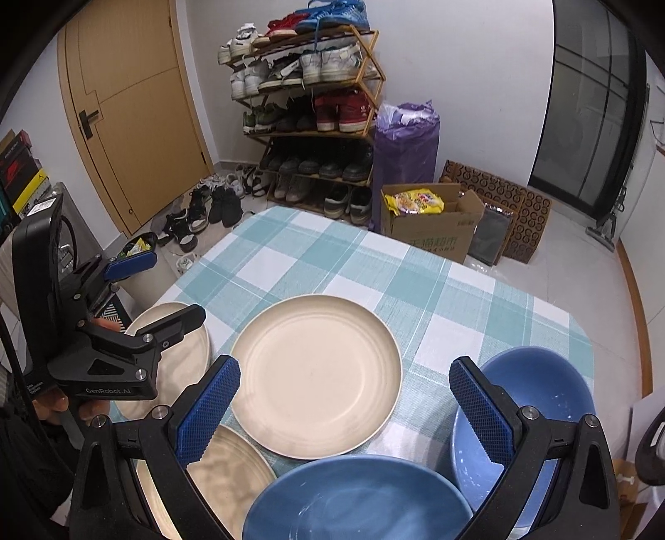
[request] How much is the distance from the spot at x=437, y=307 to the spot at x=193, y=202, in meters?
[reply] 1.546 metres.
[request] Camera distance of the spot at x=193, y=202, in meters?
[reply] 1.309 metres.
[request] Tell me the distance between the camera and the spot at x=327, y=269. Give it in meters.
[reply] 0.375 metres.
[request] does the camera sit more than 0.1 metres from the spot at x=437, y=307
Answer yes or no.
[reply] Yes.
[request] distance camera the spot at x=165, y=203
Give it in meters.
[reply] 1.490 metres.
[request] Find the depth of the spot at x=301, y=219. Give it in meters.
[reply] 0.461 metres.
